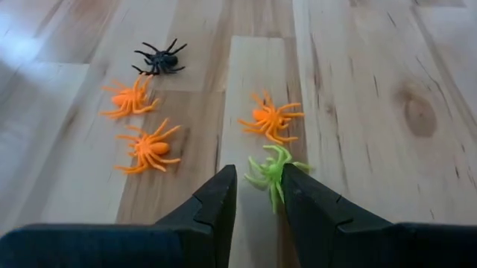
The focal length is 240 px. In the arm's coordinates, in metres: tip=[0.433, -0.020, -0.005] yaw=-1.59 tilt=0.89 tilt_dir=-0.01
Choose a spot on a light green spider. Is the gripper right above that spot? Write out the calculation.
Light green spider: pixel (272, 167)
Where the gripper would land: (261, 183)
Offset right in the image ≈ 0.006 m
Offset up in the image ≈ 0.007 m
Image right, in the arm's axes = (cos(yaw), sin(yaw)) = (cos(-1.59), sin(-1.59)) = (-0.019, -1.000)
Image up, in the arm's axes = (-sin(yaw), cos(yaw)) = (1.000, -0.019)
Move = offset right · image right + offset up · image up = 0.006 · (-0.019, -1.000) + 0.007 · (1.000, -0.019) = (0.007, -0.006) m
New position = tip + move = (0.433, -0.020) + (0.007, -0.006) = (0.440, -0.026) m
Distance to move = √(0.007² + (-0.006)²) = 0.009 m
Lined up (within 0.02 m)? 0.009 < 0.02, so yes
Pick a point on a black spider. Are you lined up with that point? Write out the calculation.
Black spider: pixel (159, 60)
Where the gripper would land: (261, 183)
Offset right in the image ≈ -0.059 m
Offset up in the image ≈ 0.077 m
Image right, in the arm's axes = (cos(yaw), sin(yaw)) = (cos(-1.59), sin(-1.59)) = (-0.019, -1.000)
Image up, in the arm's axes = (-sin(yaw), cos(yaw)) = (1.000, -0.019)
Move = offset right · image right + offset up · image up = -0.059 · (-0.019, -1.000) + 0.077 · (1.000, -0.019) = (0.078, 0.058) m
New position = tip + move = (0.433, -0.020) + (0.078, 0.058) = (0.511, 0.038) m
Distance to move = √(0.078² + 0.058²) = 0.097 m
Lined up (within 0.02 m)? 0.097 ≥ 0.02, so no
